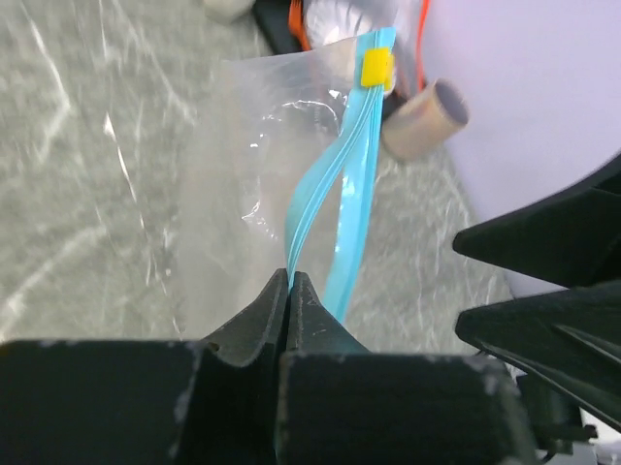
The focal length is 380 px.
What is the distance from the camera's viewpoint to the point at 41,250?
0.32 m

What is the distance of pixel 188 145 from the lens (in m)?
0.43

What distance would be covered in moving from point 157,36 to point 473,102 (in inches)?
22.71

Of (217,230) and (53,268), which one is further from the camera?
(217,230)

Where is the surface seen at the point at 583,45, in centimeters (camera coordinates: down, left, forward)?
(-30.0, -43.3, 59.2)

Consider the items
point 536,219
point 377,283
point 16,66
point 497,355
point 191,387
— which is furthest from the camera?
point 377,283

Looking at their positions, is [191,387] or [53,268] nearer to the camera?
[191,387]

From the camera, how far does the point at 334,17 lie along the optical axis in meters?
0.66

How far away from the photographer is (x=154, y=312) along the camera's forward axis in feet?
1.16

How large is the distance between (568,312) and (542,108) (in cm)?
65.0

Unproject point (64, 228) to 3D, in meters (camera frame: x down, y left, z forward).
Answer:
(-0.006, 0.217, 0.333)

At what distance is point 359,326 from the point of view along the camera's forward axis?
1.583 feet

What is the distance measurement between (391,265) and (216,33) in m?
0.40

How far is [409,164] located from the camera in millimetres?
665

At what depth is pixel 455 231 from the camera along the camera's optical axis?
0.68 m

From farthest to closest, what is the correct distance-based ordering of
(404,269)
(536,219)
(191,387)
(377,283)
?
(404,269) > (377,283) > (536,219) > (191,387)

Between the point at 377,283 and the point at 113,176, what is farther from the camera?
the point at 377,283

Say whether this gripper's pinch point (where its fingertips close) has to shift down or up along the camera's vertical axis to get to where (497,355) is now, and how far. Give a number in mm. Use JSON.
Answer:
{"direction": "down", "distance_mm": 32}

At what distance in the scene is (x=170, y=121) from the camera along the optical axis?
42.8cm

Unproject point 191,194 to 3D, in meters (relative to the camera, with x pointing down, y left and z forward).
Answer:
(-0.044, 0.128, 0.413)

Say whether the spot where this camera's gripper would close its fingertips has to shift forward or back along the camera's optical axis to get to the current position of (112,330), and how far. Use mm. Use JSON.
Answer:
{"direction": "forward", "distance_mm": 179}

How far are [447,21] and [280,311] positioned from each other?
821 millimetres

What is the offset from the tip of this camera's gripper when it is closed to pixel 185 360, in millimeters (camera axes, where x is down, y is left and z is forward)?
(-6, 5, -116)

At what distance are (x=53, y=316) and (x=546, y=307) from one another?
0.34 metres

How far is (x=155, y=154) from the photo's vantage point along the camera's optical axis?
40.5cm

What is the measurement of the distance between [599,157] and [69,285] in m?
0.75

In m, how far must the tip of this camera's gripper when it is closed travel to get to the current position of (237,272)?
0.27
